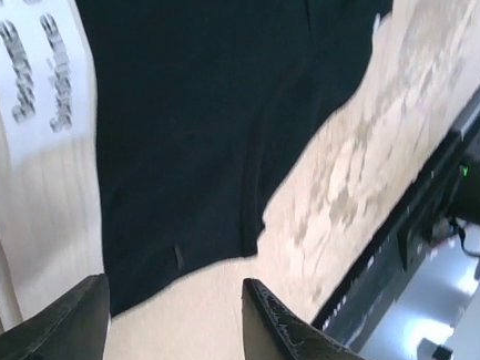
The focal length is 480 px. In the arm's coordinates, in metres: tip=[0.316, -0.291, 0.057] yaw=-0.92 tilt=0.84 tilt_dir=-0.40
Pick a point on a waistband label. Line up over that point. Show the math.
Waistband label: at (17, 7)
Spot straight below the gripper: (97, 235)
Error right in the picture: about -0.024 m
Error up in the picture: about 0.079 m
Picture right, in the arm's axes = (cos(yaw), sin(yaw)) = (cos(-0.92), sin(-0.92)) = (0.606, -0.796)
Picture up, in the arm's axes = (-sin(yaw), cos(yaw)) = (0.796, 0.606)
Move = error right * picture right + error up * picture up = -0.024 * (0.606, -0.796) + 0.079 * (0.796, 0.606) = (0.048, 0.067) m
New position = tip + move = (0.316, -0.291) + (0.048, 0.067) = (0.364, -0.224) m
Length of the move = sqrt(0.048^2 + 0.067^2) = 0.082 m
Lined up already (within 0.02 m)? 0.082 >= 0.02, so no
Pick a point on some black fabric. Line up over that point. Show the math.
Black fabric: at (228, 21)
Spot straight below the gripper: (97, 235)
Error right in the picture: about 0.065 m
Error up in the picture: about 0.070 m
Picture right, in the arm's axes = (cos(yaw), sin(yaw)) = (cos(-0.92), sin(-0.92)) = (0.606, -0.796)
Picture up, in the arm's axes = (-sin(yaw), cos(yaw)) = (0.796, 0.606)
Move = error right * picture right + error up * picture up = 0.065 * (0.606, -0.796) + 0.070 * (0.796, 0.606) = (0.095, -0.009) m
New position = tip + move = (0.316, -0.291) + (0.095, -0.009) = (0.411, -0.300) m
Length of the move = sqrt(0.095^2 + (-0.009)^2) = 0.095 m
Lined up already (within 0.02 m)? 0.095 >= 0.02, so no
